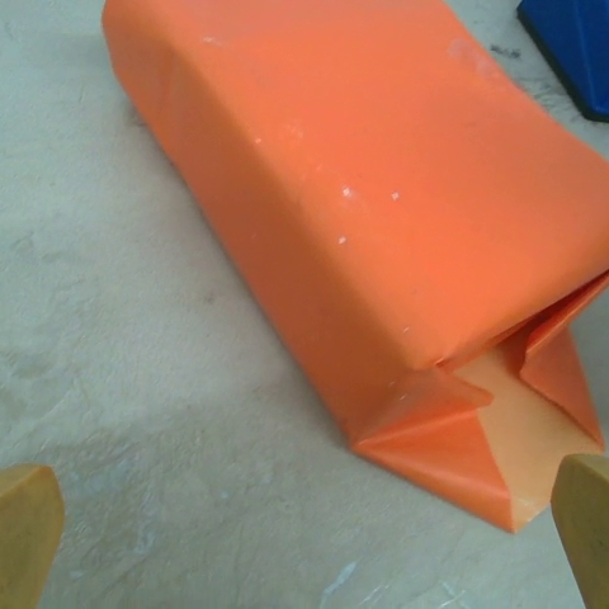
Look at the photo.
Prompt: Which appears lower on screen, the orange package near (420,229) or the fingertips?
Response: the fingertips

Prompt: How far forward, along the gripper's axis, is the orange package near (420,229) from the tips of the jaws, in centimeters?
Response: 9 cm

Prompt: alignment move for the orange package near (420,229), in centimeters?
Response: 4 cm right; 2 cm up

